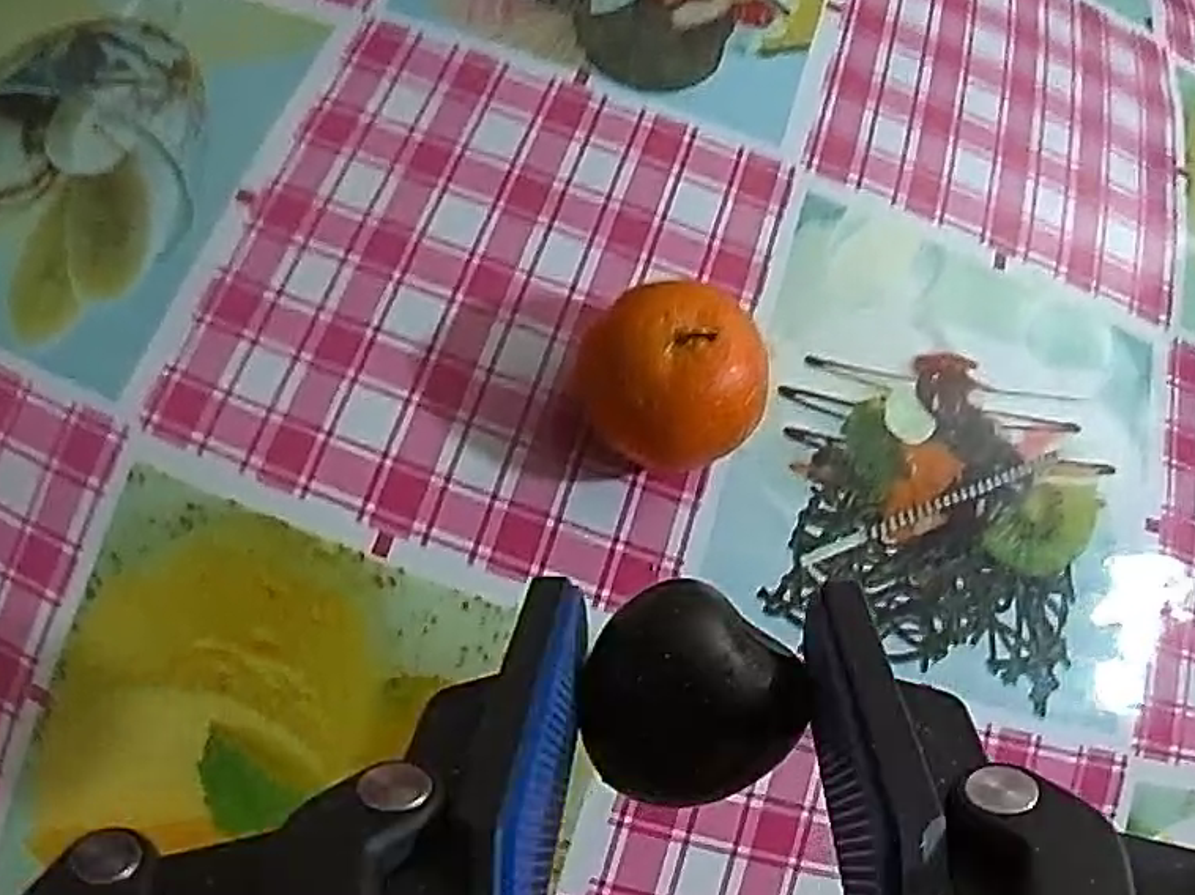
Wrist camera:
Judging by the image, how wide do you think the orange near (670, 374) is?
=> 3.9 cm
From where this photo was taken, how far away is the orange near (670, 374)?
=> 18.9 cm
